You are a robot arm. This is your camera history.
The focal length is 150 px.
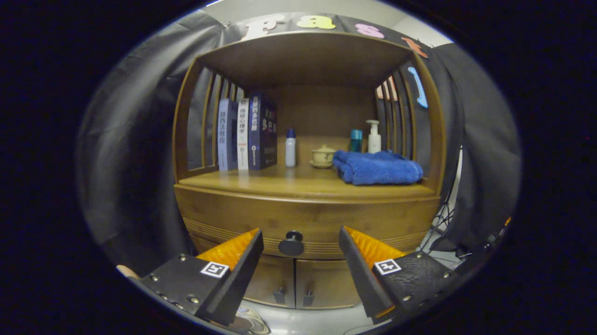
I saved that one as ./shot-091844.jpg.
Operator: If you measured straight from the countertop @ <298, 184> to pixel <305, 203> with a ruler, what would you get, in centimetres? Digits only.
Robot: 7.3
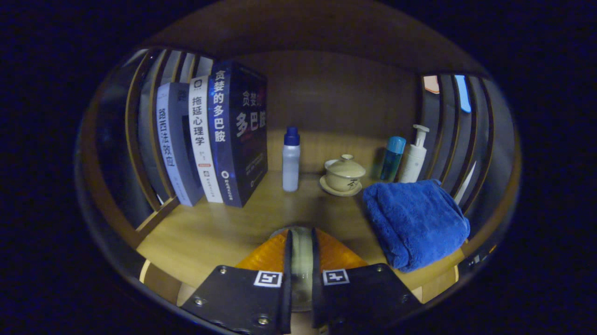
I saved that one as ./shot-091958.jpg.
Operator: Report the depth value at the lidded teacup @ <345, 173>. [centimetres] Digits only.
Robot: 26.5
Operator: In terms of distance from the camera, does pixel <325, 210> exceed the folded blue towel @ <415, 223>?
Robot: yep
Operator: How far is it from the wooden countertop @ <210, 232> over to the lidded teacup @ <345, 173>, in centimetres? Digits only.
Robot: 25.1
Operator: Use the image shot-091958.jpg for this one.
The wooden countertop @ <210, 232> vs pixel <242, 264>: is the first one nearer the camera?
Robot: nope
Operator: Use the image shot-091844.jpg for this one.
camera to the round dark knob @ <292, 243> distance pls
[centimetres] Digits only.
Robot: 19.7
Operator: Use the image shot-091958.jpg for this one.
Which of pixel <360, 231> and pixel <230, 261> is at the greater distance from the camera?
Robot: pixel <360, 231>
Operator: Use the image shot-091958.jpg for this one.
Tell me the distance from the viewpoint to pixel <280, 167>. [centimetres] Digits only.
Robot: 38.9
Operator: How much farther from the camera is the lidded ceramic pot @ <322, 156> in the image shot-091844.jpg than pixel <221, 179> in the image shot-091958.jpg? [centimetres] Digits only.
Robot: 23.7
